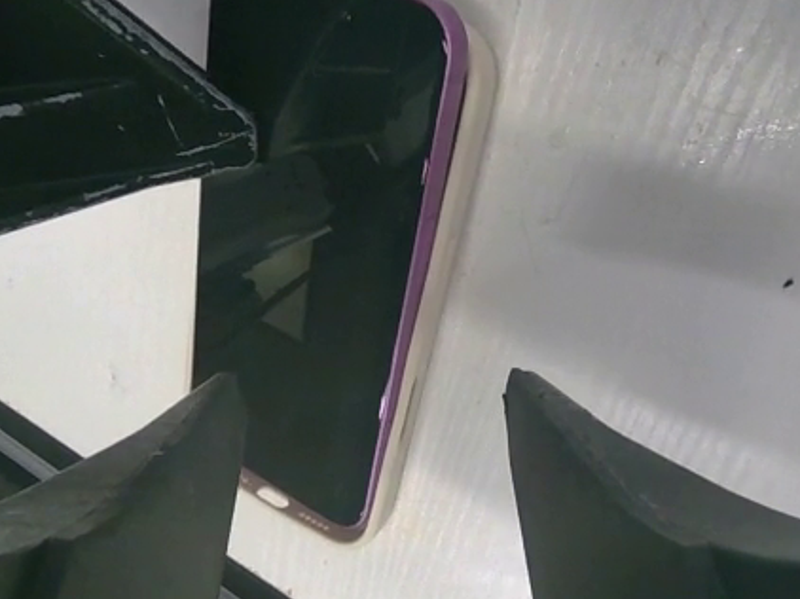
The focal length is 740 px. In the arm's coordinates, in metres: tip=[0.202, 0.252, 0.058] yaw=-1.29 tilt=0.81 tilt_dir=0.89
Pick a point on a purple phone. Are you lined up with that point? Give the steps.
Purple phone: pixel (327, 243)
Spot straight below the gripper: (473, 330)
Error right in the image ≈ -0.032 m
Error up in the image ≈ 0.023 m
Image right, in the arm's axes = (cos(yaw), sin(yaw)) = (cos(-1.29), sin(-1.29)) = (0.277, -0.961)
Image up, in the arm's axes = (-sin(yaw), cos(yaw)) = (0.961, 0.277)
Move = error right × image right + error up × image up = -0.032 × (0.277, -0.961) + 0.023 × (0.961, 0.277) = (0.013, 0.037) m
Goal = tip + move = (0.202, 0.252) + (0.013, 0.037) = (0.215, 0.289) m
Length of the move = √(0.013² + 0.037²) = 0.039 m
Lined up (within 0.02 m)? 0.039 ≥ 0.02, so no
